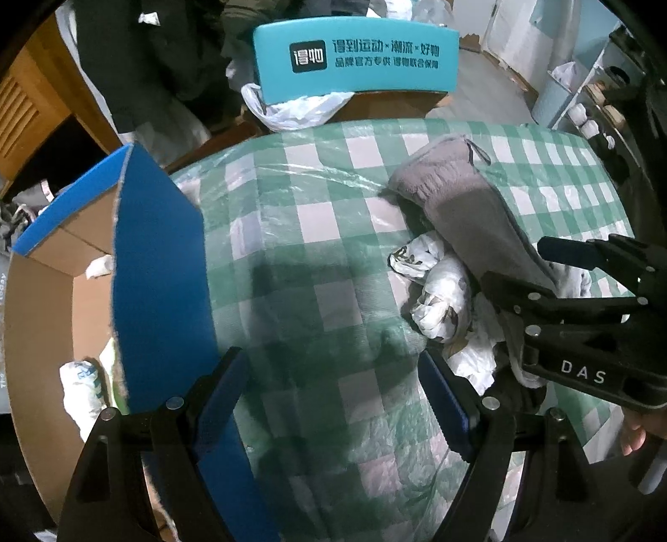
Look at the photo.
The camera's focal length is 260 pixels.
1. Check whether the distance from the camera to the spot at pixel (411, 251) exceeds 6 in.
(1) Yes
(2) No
1
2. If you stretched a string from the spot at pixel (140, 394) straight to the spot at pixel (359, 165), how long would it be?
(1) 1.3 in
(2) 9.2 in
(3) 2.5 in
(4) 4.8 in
2
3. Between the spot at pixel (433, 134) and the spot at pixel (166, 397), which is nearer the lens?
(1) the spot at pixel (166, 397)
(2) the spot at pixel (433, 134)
1
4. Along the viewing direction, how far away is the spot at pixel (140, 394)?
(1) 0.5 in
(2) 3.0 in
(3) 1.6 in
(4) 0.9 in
2
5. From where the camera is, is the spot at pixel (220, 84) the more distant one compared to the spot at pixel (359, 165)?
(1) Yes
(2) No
1
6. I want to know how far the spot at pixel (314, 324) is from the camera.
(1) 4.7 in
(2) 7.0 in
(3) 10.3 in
2
